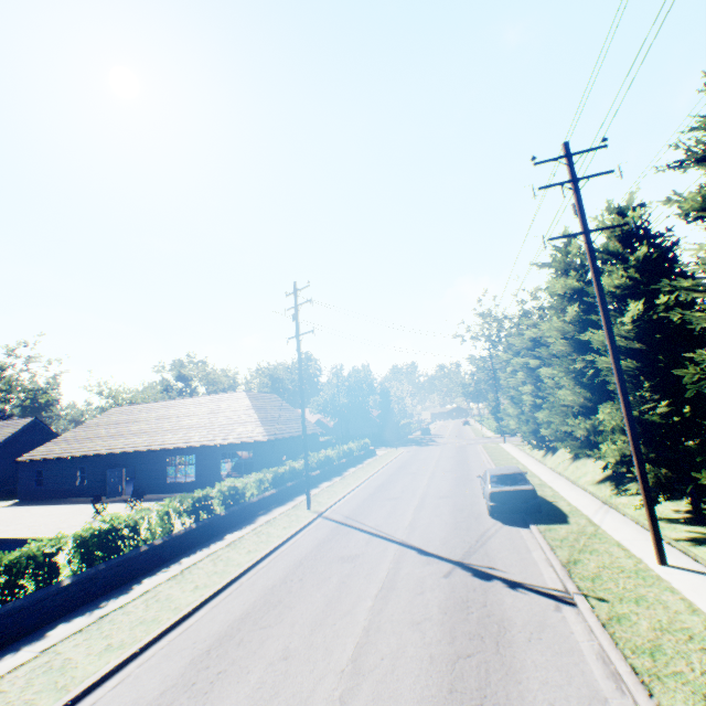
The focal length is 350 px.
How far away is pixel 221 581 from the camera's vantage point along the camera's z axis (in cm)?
1005

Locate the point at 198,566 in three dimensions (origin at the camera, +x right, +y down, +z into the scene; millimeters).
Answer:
(-5005, 6892, 11398)

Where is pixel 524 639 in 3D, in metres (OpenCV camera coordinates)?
(3.19, 5.33, 6.57)

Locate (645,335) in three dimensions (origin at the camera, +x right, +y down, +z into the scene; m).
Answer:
(9.46, -0.55, 11.40)

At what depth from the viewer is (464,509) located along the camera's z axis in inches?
611

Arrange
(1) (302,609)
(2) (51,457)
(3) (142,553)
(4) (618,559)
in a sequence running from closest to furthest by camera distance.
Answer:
(1) (302,609) → (4) (618,559) → (3) (142,553) → (2) (51,457)

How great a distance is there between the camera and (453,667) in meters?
5.99

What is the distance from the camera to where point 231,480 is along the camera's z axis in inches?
719

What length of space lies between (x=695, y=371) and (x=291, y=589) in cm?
1095

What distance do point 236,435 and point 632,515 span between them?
924 inches

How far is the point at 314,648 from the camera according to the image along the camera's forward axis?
6863mm

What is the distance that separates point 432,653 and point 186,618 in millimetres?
5879

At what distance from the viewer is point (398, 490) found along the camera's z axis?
67.9ft

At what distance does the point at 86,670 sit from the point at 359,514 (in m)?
11.0

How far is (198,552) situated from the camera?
1281cm

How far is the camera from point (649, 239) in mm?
12086

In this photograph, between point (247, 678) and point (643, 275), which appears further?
point (643, 275)

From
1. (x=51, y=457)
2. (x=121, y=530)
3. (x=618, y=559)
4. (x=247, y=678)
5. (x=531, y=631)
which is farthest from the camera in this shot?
(x=51, y=457)

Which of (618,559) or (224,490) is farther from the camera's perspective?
(224,490)

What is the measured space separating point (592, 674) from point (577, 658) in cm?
39

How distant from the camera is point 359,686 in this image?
227 inches

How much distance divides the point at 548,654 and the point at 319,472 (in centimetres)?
2099

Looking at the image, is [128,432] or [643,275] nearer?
[643,275]
